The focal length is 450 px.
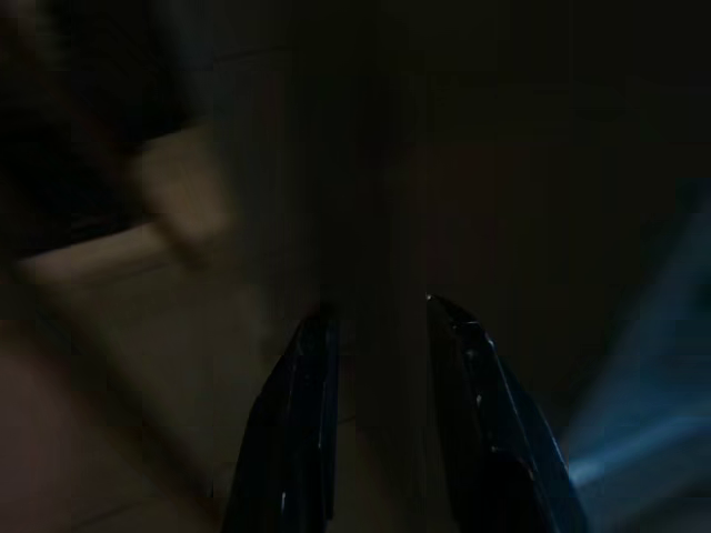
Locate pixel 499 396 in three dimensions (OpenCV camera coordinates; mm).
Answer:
(24, 22, 74)

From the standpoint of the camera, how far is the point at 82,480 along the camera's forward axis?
836 mm

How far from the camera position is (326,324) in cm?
9.5

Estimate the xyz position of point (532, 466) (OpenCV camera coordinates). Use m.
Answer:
(0.026, 0.030, 0.066)

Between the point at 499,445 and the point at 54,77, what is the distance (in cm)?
110.9

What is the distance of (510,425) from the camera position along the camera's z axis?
0.231 feet

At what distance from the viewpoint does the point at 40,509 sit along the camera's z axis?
812 mm

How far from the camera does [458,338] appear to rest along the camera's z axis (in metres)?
0.087

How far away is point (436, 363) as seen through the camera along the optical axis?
0.097 metres

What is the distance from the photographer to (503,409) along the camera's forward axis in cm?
7.3

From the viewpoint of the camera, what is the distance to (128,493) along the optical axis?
2.686ft

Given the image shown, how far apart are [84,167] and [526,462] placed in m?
1.126

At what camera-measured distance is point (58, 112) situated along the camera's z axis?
0.898 meters

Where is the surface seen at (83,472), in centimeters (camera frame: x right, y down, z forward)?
(-52.2, 39.3, 84.3)
